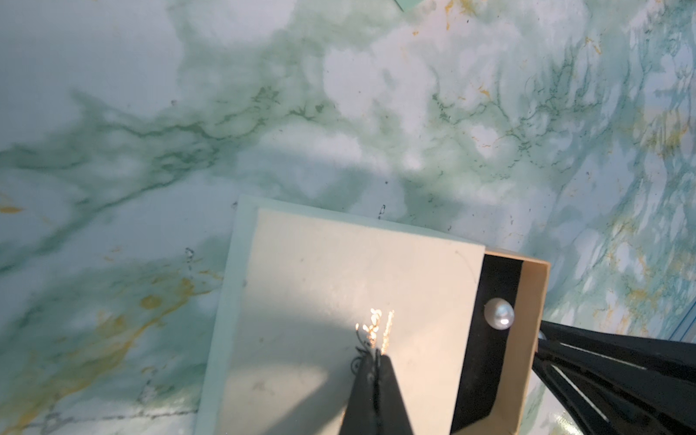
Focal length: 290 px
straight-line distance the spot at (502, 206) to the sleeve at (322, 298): 13.9 centimeters
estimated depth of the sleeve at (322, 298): 8.6 centimeters
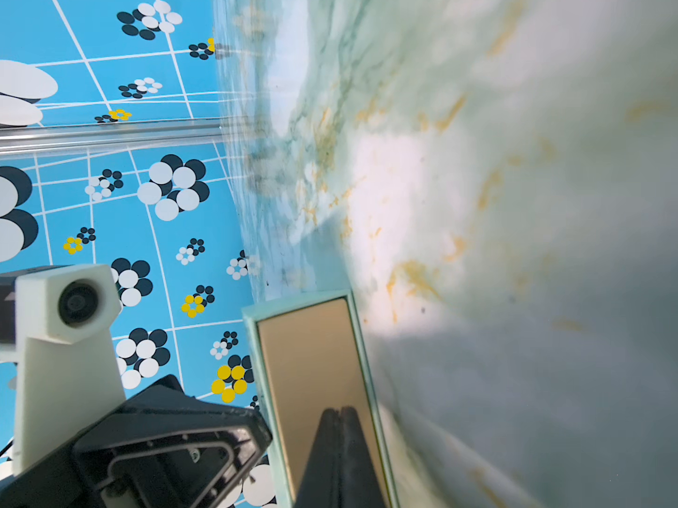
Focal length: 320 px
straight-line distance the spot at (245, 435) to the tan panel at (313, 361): 5.7 centimeters
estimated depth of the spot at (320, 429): 8.3 centimeters
